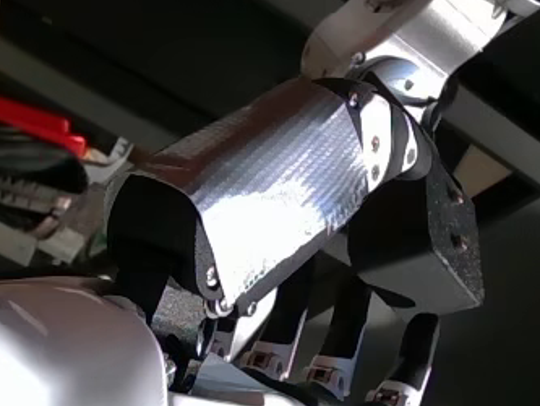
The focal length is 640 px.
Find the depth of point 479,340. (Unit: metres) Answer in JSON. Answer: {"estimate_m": 3.124}
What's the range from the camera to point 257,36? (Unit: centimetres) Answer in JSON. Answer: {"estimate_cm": 252.2}
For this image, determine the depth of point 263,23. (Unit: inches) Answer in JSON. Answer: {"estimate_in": 97.4}
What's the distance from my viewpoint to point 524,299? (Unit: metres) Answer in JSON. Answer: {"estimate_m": 2.813}
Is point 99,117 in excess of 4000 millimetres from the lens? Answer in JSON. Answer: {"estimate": false}
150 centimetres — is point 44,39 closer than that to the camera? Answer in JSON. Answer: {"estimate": false}
